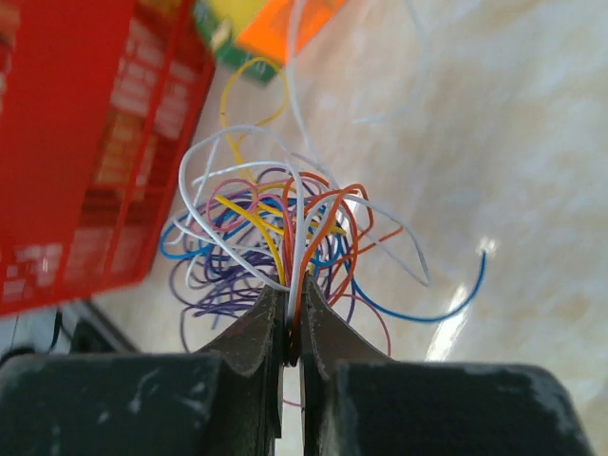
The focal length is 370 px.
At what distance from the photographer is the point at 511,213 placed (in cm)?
25.0

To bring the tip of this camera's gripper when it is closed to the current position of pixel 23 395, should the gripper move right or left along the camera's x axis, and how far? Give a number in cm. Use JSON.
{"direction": "left", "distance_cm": 2.0}

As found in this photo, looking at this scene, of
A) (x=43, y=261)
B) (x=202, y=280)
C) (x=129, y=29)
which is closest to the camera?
(x=129, y=29)

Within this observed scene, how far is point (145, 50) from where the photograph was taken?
0.338 m

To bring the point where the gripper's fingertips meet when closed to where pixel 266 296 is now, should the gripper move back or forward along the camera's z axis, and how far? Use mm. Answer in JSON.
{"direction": "back", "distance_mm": 30}

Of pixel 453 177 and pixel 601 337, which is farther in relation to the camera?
pixel 453 177

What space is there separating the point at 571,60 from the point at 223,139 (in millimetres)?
309

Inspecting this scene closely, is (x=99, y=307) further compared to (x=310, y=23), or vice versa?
(x=99, y=307)

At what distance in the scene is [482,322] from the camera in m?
0.258

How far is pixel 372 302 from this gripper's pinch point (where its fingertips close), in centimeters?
16.9

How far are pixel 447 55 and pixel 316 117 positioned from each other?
0.118 m

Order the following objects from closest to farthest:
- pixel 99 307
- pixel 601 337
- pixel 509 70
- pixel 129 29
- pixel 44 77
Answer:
pixel 601 337, pixel 509 70, pixel 44 77, pixel 129 29, pixel 99 307

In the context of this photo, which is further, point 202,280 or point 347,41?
point 202,280

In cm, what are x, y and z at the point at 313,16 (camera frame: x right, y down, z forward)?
(0.8, -18.8, 32.3)

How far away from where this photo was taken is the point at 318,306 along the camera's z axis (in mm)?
109

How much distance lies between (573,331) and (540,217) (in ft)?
0.242

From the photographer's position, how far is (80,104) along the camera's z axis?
31.2 cm

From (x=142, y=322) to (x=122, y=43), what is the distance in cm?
32.8

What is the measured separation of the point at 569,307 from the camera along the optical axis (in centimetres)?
23.1

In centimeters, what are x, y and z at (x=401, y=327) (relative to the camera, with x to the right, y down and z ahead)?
(7.6, 7.5, 29.0)

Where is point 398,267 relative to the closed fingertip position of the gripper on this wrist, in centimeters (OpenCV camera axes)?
(7.8, 0.8, 14.4)

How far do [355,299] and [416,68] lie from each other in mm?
190

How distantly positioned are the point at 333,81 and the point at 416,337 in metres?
0.228

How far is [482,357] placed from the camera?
25.7 cm

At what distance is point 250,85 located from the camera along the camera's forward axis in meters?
0.386

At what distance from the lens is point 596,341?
223 mm

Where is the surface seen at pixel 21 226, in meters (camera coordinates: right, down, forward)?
(-0.243, -0.004, 0.317)
